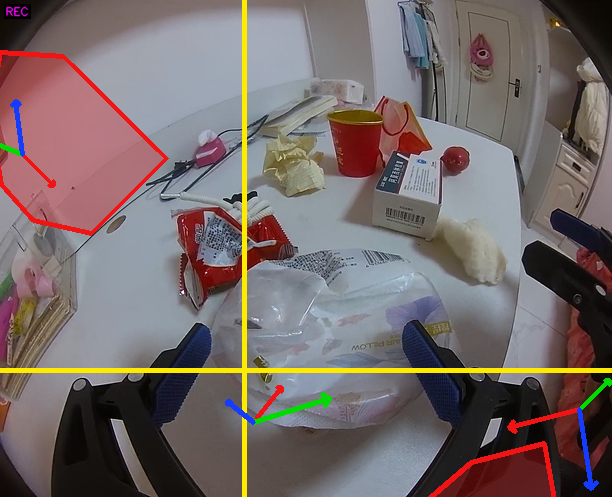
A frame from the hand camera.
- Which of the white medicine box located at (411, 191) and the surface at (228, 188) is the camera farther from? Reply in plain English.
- Of the white medicine box located at (411, 191) and the surface at (228, 188), the one with the larger depth is the surface at (228, 188).
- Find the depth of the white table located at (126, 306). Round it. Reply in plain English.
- The white table located at (126, 306) has a depth from the camera of 20cm.
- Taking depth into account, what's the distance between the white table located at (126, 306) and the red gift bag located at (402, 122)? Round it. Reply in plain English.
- The white table located at (126, 306) and the red gift bag located at (402, 122) are 42cm apart.
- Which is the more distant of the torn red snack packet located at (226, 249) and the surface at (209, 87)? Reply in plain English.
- Between the torn red snack packet located at (226, 249) and the surface at (209, 87), the more distant from the lens is the surface at (209, 87).
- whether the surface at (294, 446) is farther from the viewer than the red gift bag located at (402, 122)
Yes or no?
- no
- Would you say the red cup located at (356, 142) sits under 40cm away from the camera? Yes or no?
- yes
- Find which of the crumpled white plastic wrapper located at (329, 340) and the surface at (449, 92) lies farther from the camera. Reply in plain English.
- When the crumpled white plastic wrapper located at (329, 340) and the surface at (449, 92) are compared by camera distance, the farther is the surface at (449, 92).
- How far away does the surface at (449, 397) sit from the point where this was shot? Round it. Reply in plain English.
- The camera sees the surface at (449, 397) at a depth of 6cm.
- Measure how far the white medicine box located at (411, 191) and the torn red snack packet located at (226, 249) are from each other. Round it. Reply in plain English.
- The distance separating the white medicine box located at (411, 191) and the torn red snack packet located at (226, 249) is roughly 17cm.
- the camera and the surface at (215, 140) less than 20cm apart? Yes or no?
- no
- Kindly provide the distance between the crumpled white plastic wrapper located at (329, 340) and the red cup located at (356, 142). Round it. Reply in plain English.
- The segment joining the crumpled white plastic wrapper located at (329, 340) and the red cup located at (356, 142) has a length of 23cm.
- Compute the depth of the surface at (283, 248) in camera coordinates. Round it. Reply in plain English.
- In this image, the depth of the surface at (283, 248) is roughly 20cm.
